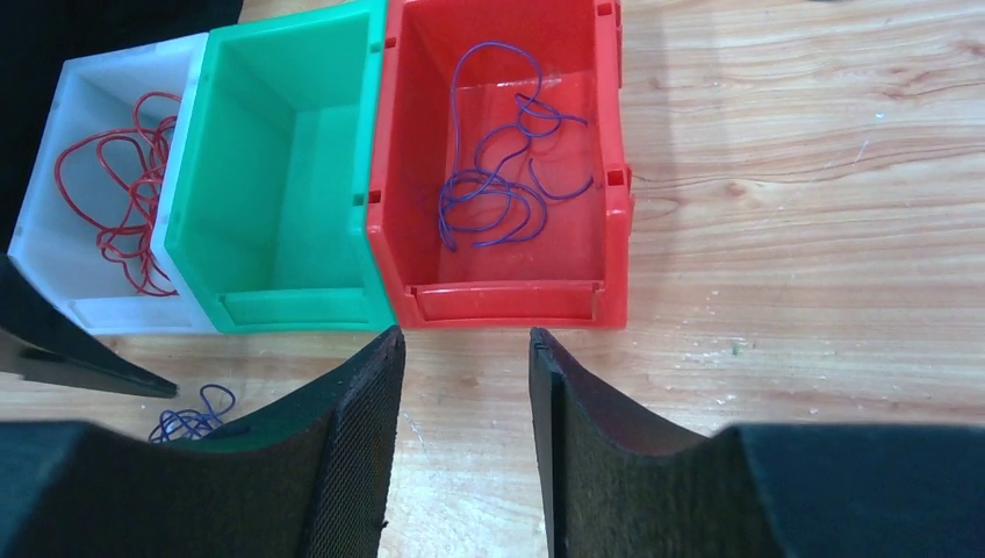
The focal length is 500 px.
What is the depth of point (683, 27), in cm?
31.0
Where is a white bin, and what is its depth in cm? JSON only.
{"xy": [103, 81], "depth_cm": 34.1}
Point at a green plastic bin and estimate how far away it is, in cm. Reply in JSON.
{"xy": [265, 237], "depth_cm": 33.3}
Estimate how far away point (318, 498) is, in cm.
6.7
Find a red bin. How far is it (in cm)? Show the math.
Pixel: (460, 301)
Endpoints: (373, 163), (625, 163)
Size in pixels = 625 − 373 = 252 px
Actual size ≈ 12.0 cm
Distance = focal length × actual size / size in pixels = 500 × 12.0 / 252 = 23.8 cm
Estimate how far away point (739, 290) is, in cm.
26.2
